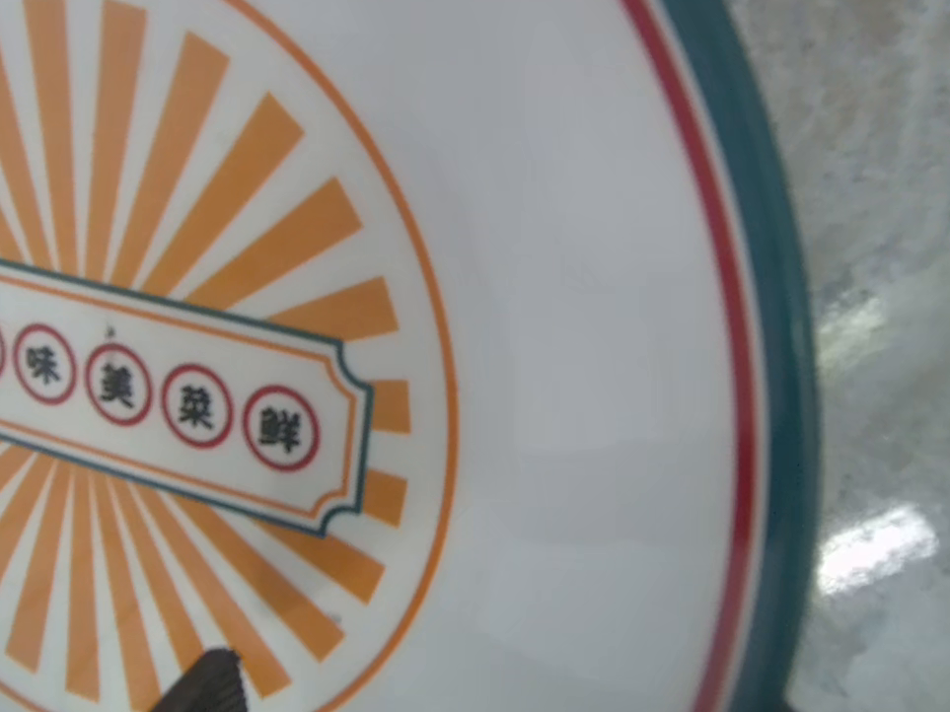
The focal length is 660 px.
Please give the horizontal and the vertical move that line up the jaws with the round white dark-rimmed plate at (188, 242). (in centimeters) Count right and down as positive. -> (-3.9, -5.2)
